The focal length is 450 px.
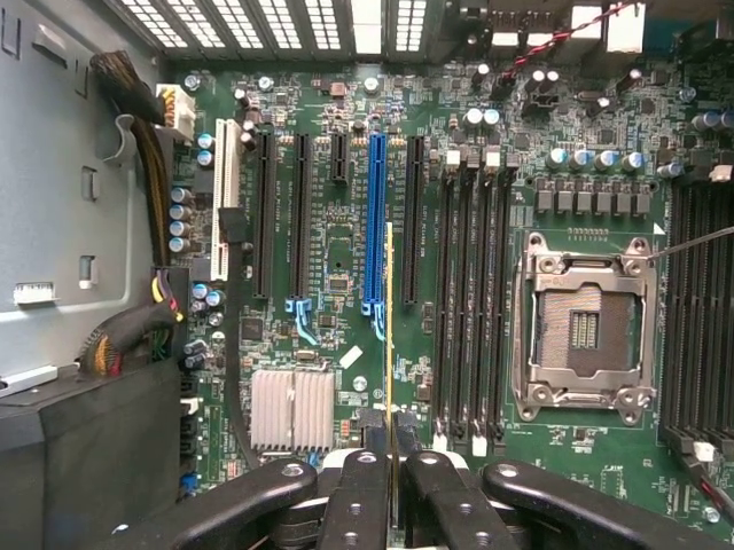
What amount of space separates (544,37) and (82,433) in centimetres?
27.4

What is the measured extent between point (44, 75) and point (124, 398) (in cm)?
12.9

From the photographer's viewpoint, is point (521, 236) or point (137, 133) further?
point (521, 236)

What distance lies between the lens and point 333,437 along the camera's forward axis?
0.254 meters

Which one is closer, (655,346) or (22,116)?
(22,116)

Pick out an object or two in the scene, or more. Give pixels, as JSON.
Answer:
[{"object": "ram", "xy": [390, 320]}]

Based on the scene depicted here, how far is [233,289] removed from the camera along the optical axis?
0.245 meters

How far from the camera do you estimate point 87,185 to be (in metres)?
0.196

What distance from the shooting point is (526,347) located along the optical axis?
24.8 cm

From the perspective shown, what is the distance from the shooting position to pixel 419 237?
249 mm

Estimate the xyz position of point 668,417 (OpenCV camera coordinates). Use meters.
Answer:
(0.166, 0.075, 0.245)

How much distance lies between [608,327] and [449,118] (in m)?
0.144

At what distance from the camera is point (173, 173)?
0.255 meters

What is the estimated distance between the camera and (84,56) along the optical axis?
0.624 feet

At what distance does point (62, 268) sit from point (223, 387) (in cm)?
10.8

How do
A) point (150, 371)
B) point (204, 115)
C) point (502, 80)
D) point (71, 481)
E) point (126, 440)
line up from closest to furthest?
point (71, 481)
point (126, 440)
point (150, 371)
point (502, 80)
point (204, 115)

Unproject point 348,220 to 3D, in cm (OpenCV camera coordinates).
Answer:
(-1.0, -3.4, 25.2)

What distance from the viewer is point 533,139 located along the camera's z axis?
9.75 inches
